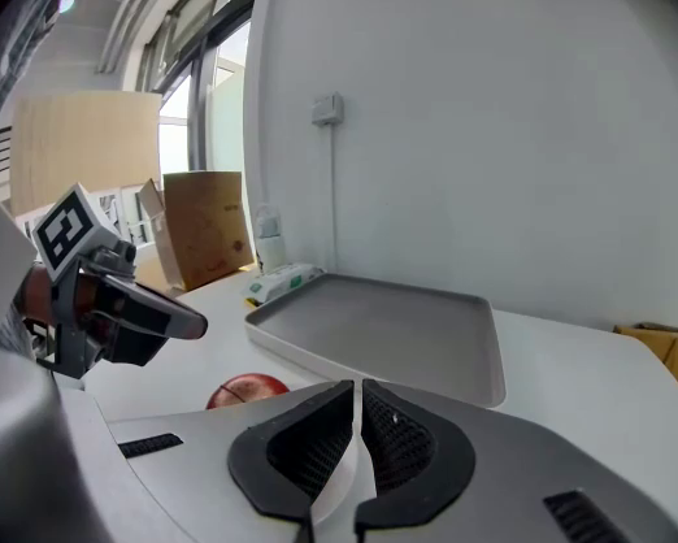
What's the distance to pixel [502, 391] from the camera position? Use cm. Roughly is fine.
Roughly 14 cm.
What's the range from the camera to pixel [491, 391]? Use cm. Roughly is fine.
Roughly 16 cm.
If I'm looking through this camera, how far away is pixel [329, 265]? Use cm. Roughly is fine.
Roughly 69 cm.
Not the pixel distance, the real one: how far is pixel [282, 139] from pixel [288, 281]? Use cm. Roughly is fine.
Roughly 53 cm.
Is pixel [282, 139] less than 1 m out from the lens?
Yep.
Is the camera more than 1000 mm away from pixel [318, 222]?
Nope.
